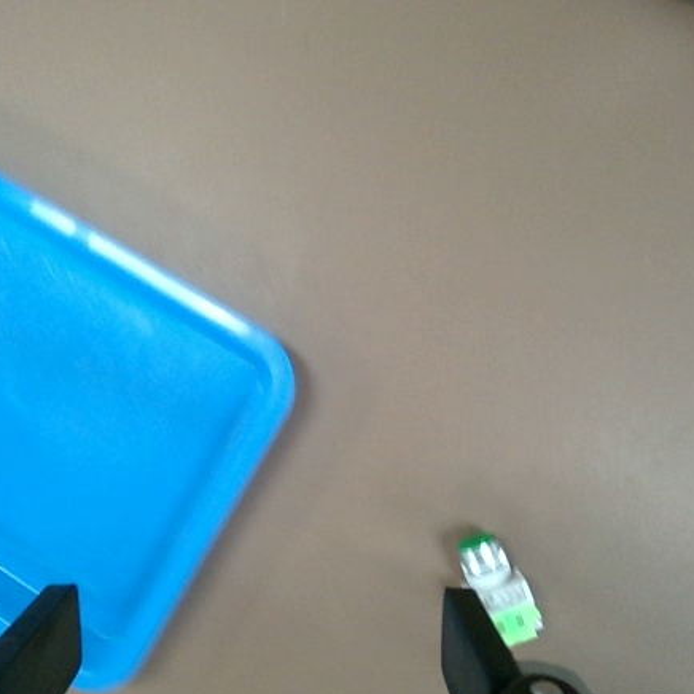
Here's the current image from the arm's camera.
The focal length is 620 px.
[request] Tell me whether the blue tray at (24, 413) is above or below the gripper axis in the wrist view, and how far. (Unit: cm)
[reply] Relative to where the jaws point in the wrist view, the blue tray is 2.2 cm up.
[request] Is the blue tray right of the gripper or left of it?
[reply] The side of the gripper that the blue tray is on is the left.
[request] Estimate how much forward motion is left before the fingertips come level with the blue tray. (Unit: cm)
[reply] The fingertips would come level with the blue tray after a forward move of 26.8 cm.
